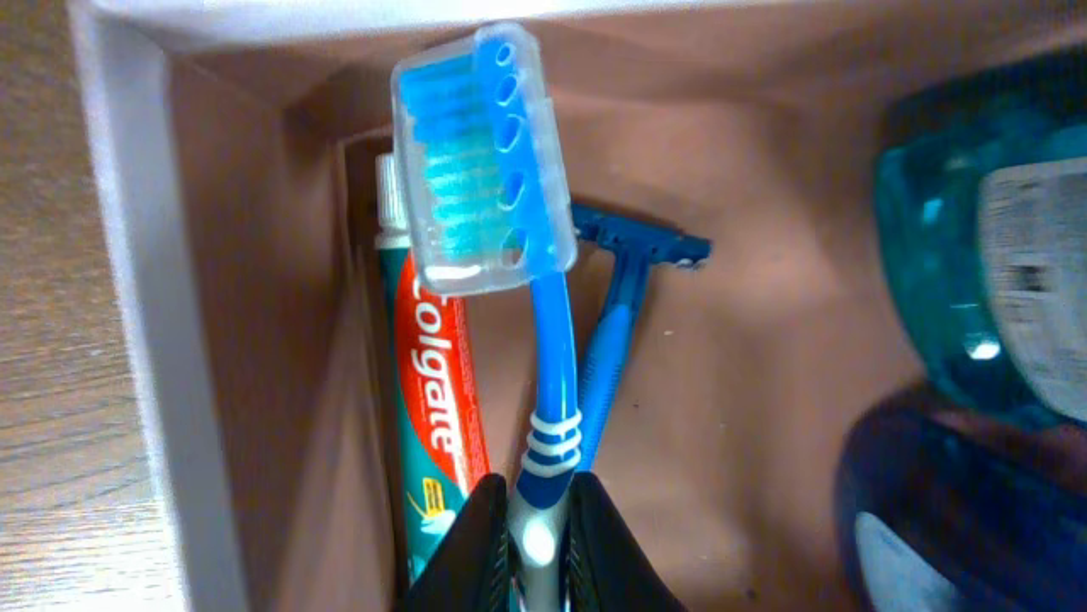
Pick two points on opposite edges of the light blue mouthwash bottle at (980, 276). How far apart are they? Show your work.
Actual size ≈ 8.6 cm
Edges: (980, 75), (980, 408)
Size in pixels = 408 - 75 = 333 px
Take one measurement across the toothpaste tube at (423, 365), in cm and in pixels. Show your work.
Actual size ≈ 2.1 cm
Edges: (393, 369), (471, 361)
Size in pixels = sqrt((471 - 393)^2 + (369 - 361)^2) = 78 px
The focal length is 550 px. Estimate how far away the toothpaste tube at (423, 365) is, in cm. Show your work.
Distance = focal length * actual size / size in pixels = 550 * 2.1 / 78 = 14.8 cm
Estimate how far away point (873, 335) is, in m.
0.17
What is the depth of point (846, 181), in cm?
15.9
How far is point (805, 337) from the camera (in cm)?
16.4
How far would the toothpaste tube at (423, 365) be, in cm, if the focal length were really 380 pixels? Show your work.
Distance = focal length * actual size / size in pixels = 380 * 2.1 / 78 = 10.2 cm
